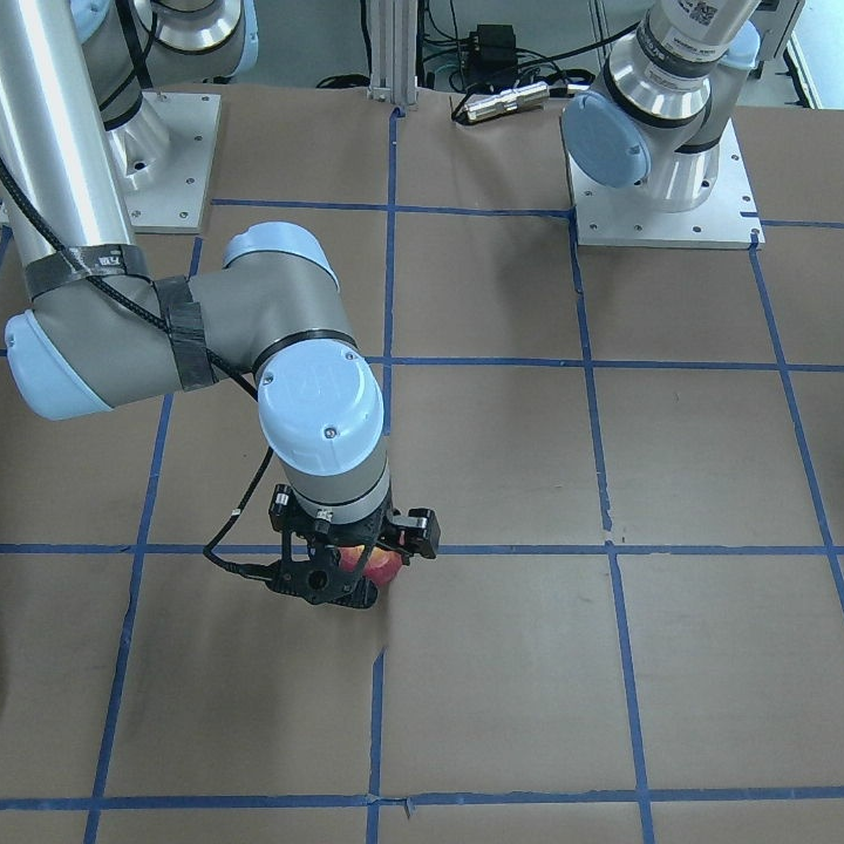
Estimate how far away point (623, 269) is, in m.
1.055
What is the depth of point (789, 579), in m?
0.859
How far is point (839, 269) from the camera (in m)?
1.084
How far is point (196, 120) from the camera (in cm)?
114.1
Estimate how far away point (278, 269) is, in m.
0.560
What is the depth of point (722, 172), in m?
1.126
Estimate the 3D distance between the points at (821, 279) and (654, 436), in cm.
34.4
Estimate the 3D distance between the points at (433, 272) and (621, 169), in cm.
26.7
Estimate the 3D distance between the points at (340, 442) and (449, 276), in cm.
58.1
